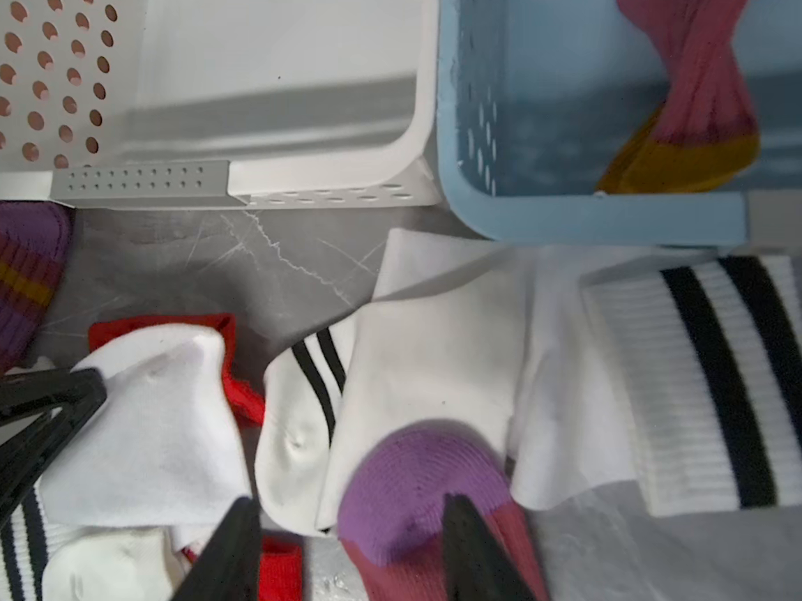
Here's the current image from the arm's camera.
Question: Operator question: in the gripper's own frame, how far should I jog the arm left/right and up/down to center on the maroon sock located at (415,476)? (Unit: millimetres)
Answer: 28 millimetres to the right / 58 millimetres down

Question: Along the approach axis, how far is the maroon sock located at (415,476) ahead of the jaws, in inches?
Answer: 2.3 inches

